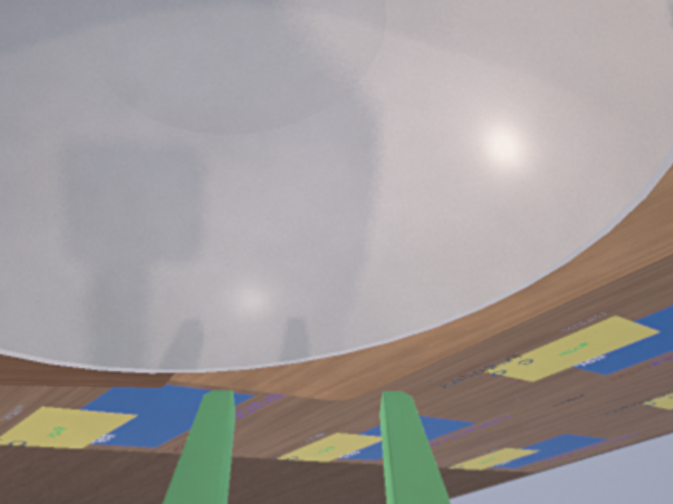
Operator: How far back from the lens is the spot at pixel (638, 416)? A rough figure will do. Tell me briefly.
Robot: About 68cm.
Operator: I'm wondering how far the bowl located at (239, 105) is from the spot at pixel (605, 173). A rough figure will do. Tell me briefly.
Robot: Roughly 10cm.
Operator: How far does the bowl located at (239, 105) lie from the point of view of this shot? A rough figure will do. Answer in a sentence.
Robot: Its depth is about 20cm.
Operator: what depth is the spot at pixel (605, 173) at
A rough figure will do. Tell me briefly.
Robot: Maybe 18cm.
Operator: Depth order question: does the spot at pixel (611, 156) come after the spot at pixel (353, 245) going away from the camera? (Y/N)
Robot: N
